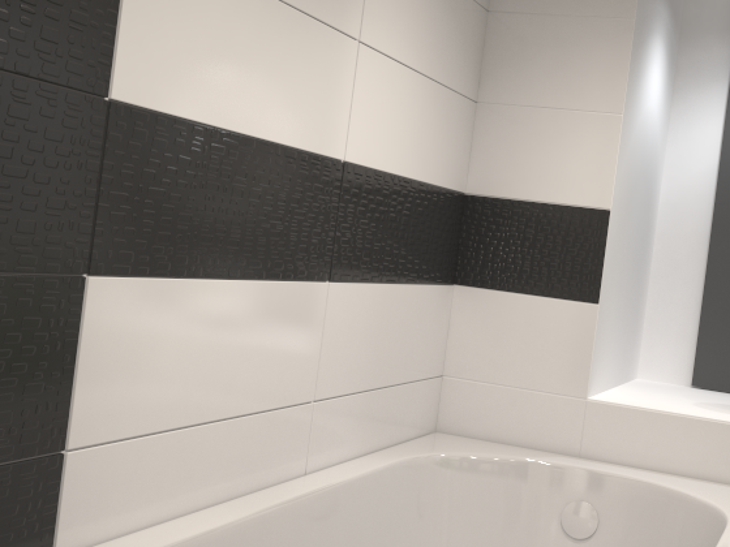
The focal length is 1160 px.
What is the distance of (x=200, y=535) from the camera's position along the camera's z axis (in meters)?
2.12

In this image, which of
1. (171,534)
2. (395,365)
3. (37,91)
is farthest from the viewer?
(395,365)

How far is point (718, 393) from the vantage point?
3.91 m

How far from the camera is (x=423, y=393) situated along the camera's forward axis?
3.38 m

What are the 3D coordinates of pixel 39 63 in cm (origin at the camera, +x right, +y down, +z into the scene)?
(-46, -30, 170)

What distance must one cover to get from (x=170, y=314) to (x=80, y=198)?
343 mm

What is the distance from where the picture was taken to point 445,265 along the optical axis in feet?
11.2

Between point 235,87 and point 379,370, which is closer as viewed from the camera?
point 235,87

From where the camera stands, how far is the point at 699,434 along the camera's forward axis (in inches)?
126

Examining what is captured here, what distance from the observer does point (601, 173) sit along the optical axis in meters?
3.33

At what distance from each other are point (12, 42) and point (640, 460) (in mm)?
2244

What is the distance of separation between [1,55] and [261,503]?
111 cm

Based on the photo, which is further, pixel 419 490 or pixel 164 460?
pixel 419 490

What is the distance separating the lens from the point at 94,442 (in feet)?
6.36

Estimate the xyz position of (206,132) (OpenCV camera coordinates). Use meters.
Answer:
(-0.29, -0.26, 2.13)

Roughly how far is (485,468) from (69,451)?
1568mm

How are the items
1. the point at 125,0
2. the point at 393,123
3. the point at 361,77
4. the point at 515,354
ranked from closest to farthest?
the point at 125,0, the point at 361,77, the point at 393,123, the point at 515,354

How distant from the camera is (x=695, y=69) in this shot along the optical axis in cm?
405

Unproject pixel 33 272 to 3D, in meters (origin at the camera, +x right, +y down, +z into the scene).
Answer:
(-0.48, 0.00, 1.75)

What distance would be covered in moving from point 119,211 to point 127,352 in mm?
244

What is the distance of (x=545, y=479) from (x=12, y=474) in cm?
180

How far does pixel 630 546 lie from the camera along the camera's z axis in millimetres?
3096

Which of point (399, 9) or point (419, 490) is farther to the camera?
point (419, 490)
